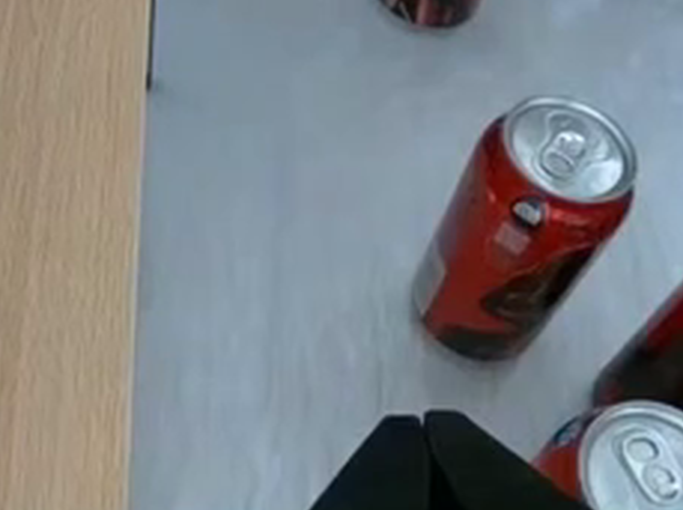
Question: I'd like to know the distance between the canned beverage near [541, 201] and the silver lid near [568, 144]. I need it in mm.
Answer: It's about 29 mm.

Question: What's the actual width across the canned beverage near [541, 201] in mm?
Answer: Best guess: 59 mm.

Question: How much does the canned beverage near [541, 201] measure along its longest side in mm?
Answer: That's around 121 mm.

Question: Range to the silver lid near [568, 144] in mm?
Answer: Estimated at 372 mm.

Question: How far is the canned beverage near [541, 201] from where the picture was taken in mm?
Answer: Depth: 360 mm.

